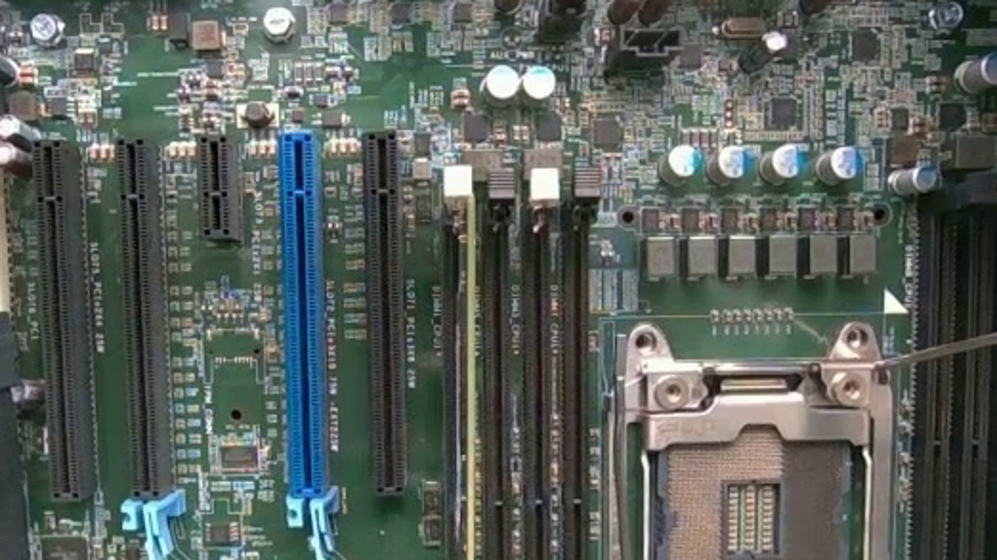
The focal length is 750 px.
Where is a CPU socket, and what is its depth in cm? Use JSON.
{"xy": [759, 505], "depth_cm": 19.8}
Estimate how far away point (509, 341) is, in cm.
19.6
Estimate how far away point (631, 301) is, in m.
0.20
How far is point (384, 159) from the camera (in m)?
0.19
